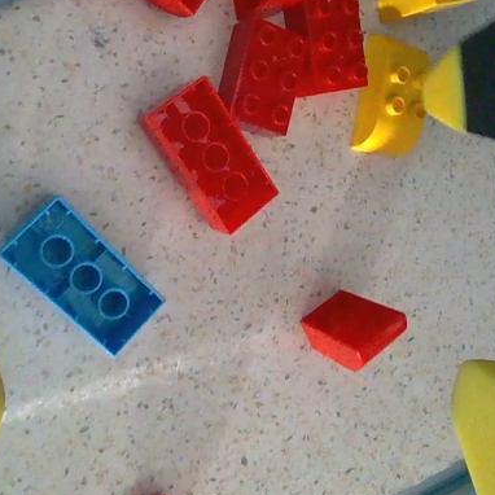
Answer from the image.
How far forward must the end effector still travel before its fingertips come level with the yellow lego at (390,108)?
18.6 centimetres
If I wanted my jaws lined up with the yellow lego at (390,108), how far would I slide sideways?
Right 8.4 centimetres
